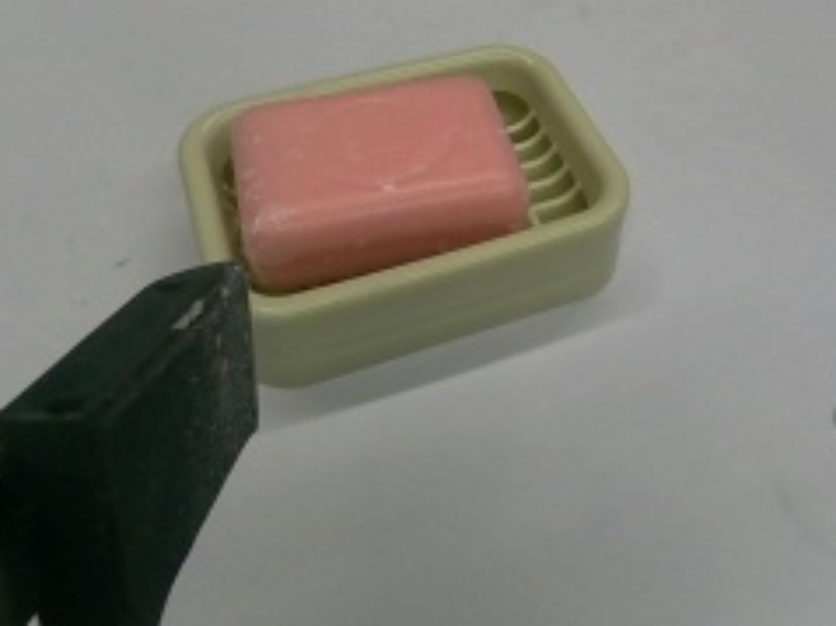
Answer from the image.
I'd like to know the width of the pink soap bar. Spell it out.
seven centimetres

If you measured straight from the pink soap bar at pixel (376, 166) to the pale green soap dish at pixel (334, 326) with a ruler, what would you get? Spell it out.
four centimetres

I want to know how far the pink soap bar is from the camera. Spell it out.
twenty centimetres

Where along the depth axis is the pale green soap dish, counting from the camera? Spell it out.
twenty centimetres

